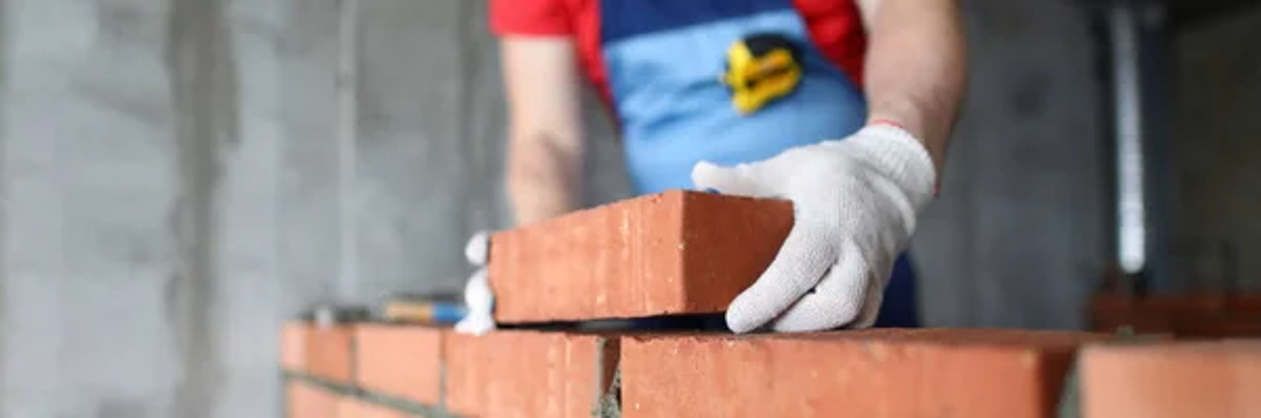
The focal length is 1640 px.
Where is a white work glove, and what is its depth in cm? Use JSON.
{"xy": [831, 227], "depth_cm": 96.9}
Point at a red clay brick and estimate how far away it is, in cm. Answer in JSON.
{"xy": [637, 257], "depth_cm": 96.9}
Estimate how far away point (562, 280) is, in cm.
105.8
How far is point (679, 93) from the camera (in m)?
1.38
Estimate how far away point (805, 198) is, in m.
0.98
